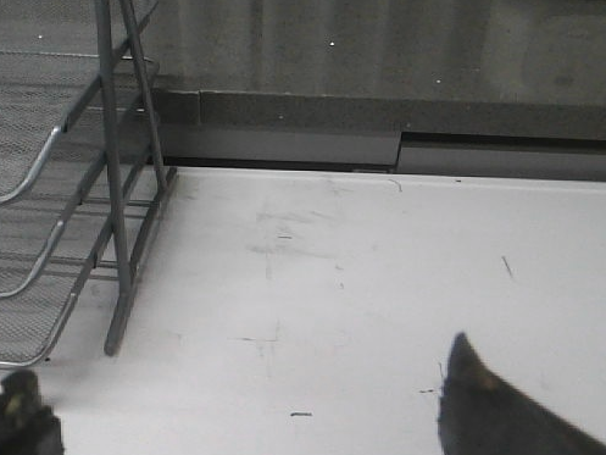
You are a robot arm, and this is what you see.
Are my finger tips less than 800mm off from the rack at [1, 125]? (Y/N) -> Y.
